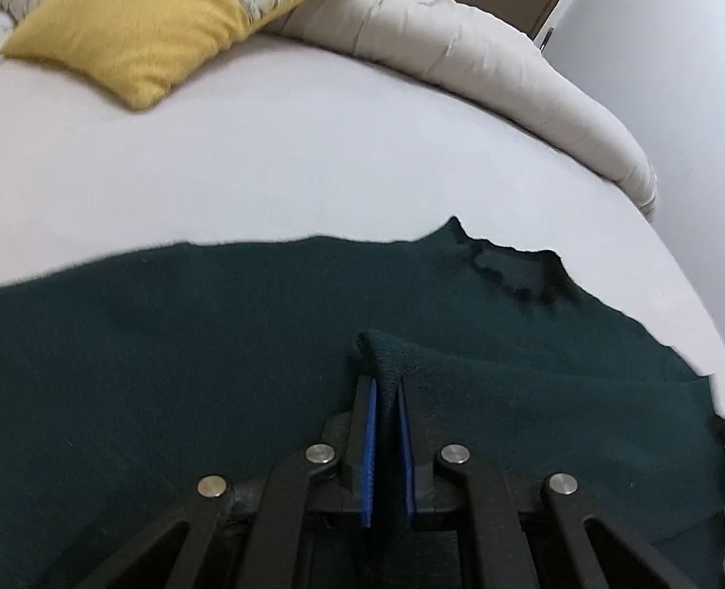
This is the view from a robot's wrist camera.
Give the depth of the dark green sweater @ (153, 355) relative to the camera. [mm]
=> 119 mm
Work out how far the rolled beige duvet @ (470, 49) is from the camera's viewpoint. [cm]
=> 45.9 cm
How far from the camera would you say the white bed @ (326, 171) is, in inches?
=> 10.1 in
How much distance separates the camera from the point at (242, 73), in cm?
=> 32.9 cm
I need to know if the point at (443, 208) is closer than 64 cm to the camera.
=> Yes
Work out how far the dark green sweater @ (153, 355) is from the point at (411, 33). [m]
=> 0.558 m
